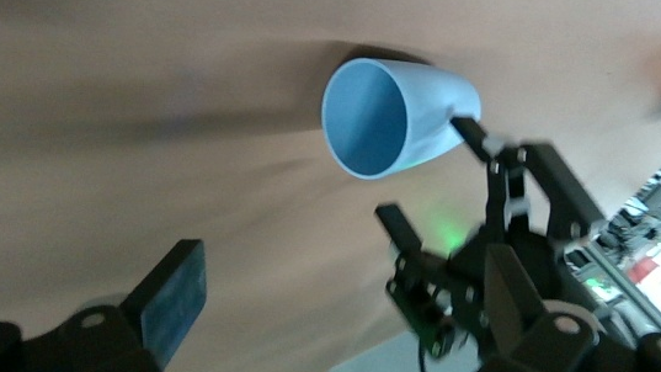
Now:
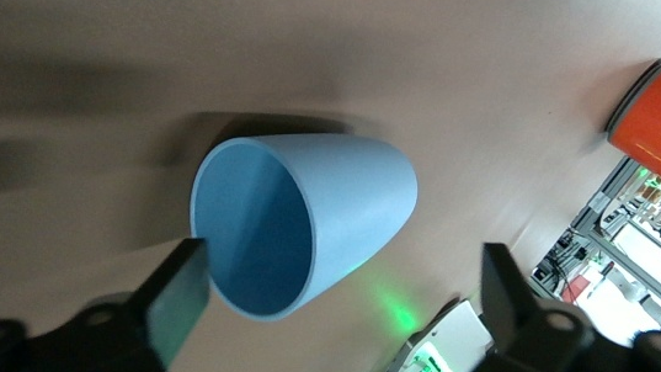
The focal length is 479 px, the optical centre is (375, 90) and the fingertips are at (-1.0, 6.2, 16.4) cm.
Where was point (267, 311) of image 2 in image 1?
[369, 172]
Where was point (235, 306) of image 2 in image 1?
[347, 168]
